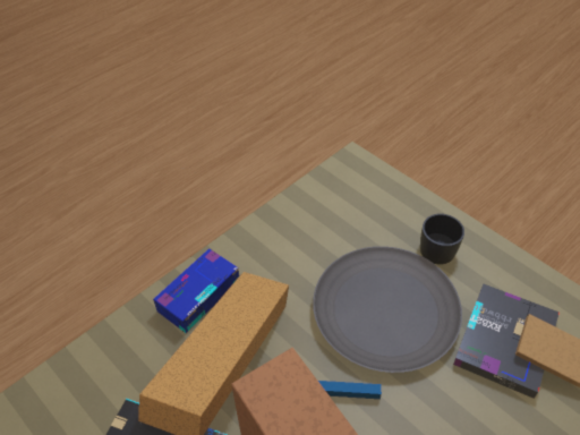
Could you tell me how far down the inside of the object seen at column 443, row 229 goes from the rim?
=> Approximately 31 millimetres.
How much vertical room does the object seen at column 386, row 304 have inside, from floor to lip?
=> Approximately 11 millimetres.
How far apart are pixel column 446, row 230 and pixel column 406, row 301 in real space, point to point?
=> Approximately 105 millimetres.
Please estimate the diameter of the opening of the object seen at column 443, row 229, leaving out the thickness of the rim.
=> Approximately 42 millimetres.
